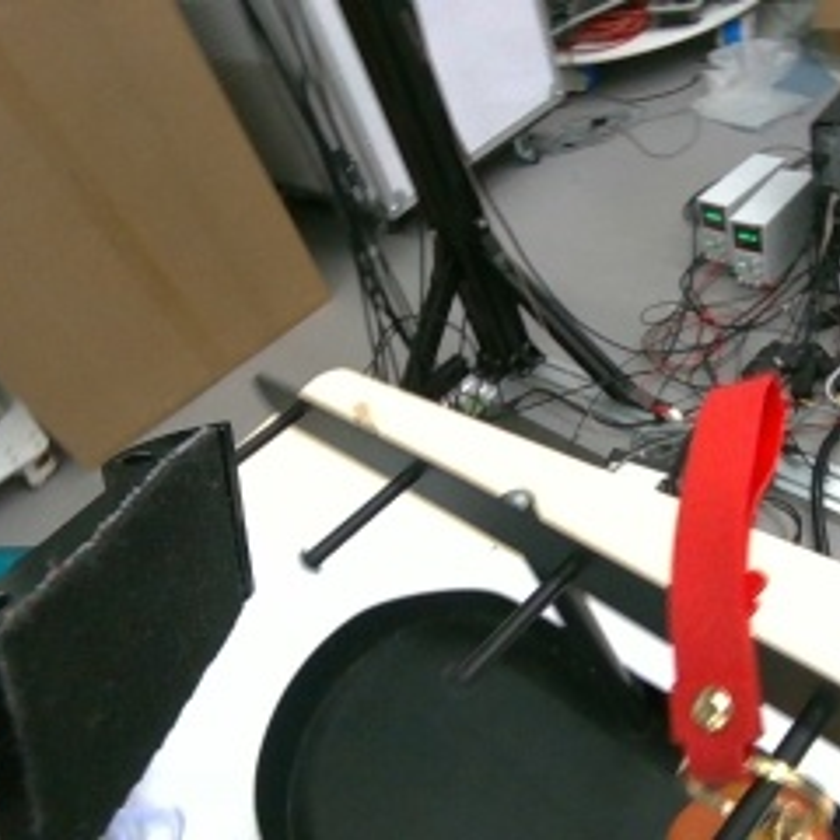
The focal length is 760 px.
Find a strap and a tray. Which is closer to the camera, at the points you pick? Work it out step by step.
Strap: at (722, 579), depth ~ 14.8 cm
Tray: at (362, 736), depth ~ 37.6 cm
Comparison: 14.8 < 37.6
Answer: strap
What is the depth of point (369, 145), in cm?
189.1
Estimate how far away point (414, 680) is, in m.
0.389
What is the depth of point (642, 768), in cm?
32.6
